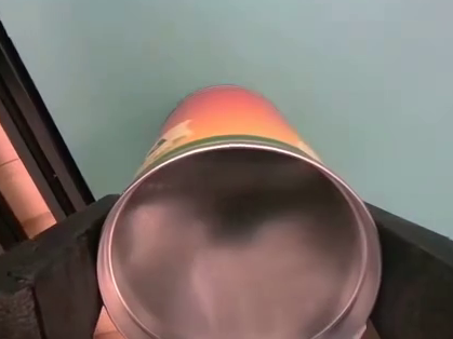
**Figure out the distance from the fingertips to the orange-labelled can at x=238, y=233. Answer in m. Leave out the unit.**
0.017

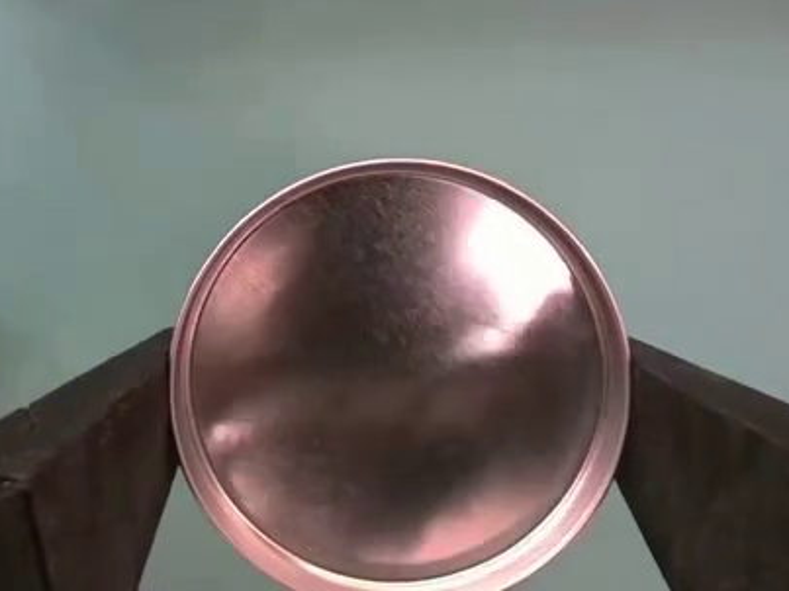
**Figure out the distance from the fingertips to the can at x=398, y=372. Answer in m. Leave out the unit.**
0.013

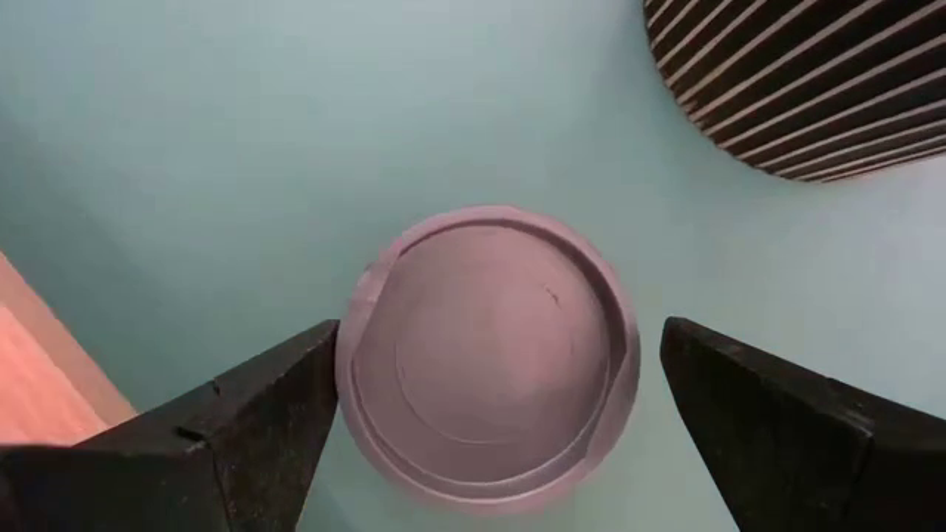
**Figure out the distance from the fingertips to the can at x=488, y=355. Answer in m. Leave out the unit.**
0.008

